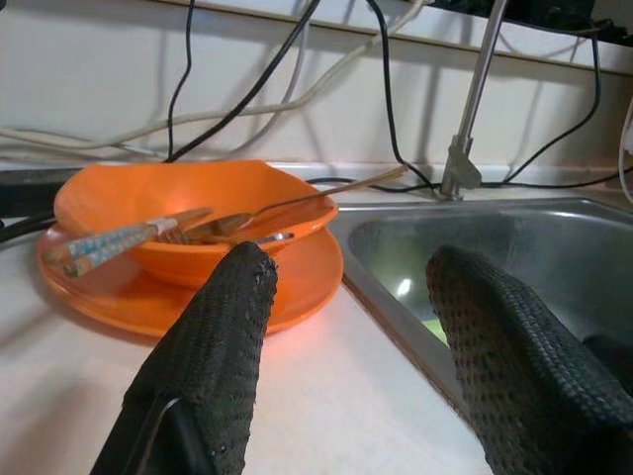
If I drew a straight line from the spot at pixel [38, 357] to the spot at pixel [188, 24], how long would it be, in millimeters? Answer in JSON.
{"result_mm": 325}

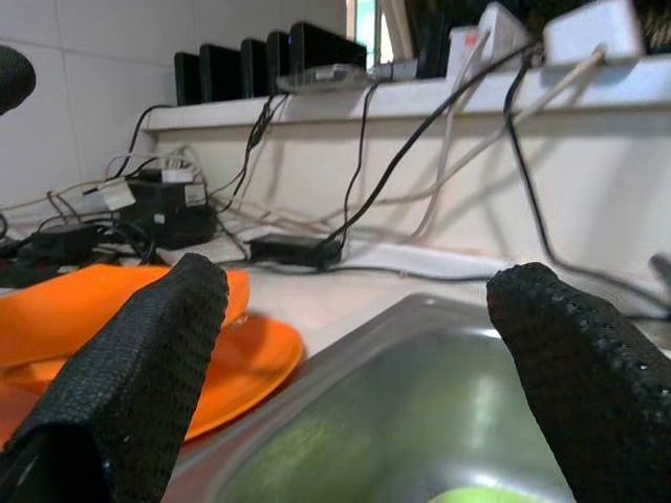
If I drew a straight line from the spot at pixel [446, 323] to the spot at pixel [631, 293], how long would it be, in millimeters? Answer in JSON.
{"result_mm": 181}

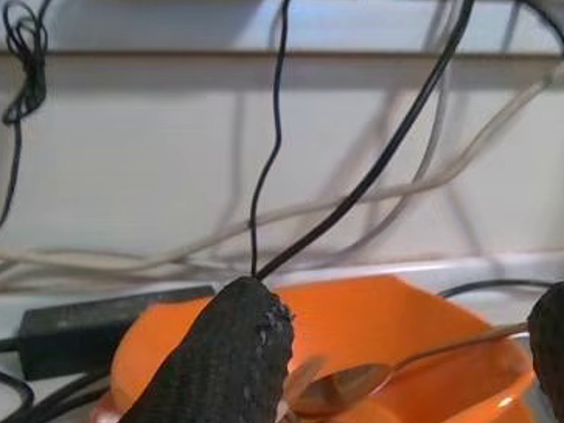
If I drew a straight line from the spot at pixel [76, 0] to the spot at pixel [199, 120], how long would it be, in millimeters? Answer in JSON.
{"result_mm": 107}

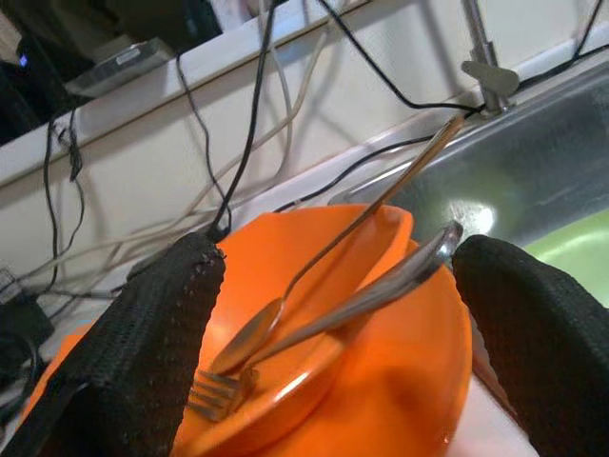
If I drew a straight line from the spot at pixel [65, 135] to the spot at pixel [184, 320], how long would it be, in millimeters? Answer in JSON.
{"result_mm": 485}

